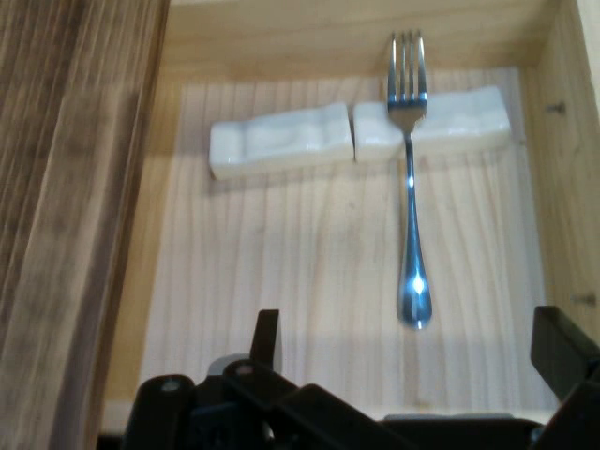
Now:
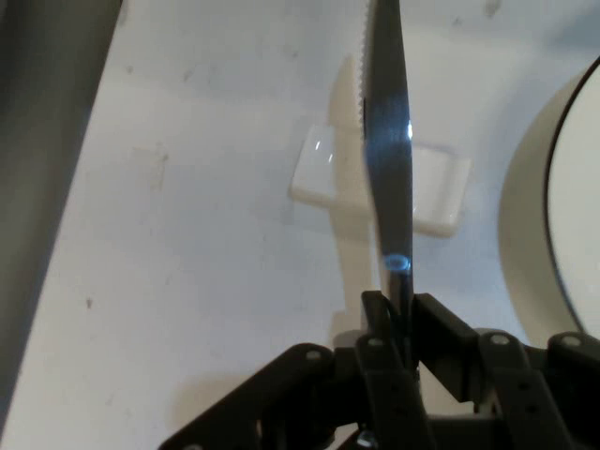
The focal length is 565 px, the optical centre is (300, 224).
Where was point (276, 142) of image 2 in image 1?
out of view
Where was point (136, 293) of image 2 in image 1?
out of view
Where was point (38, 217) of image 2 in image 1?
out of view
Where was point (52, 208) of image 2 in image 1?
out of view
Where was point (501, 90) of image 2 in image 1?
out of view
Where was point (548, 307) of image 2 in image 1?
out of view
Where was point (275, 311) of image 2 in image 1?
out of view
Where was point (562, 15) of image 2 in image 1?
out of view
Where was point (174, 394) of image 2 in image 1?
out of view
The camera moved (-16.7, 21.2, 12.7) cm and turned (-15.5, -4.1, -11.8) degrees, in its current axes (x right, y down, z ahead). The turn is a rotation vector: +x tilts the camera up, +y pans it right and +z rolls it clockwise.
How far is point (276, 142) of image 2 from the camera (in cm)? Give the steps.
In image 1: out of view, so can't triangulate
Depth ≈ 27.2 cm
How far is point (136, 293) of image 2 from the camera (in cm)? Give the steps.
In image 1: out of view, so can't triangulate
Depth ≈ 27.0 cm
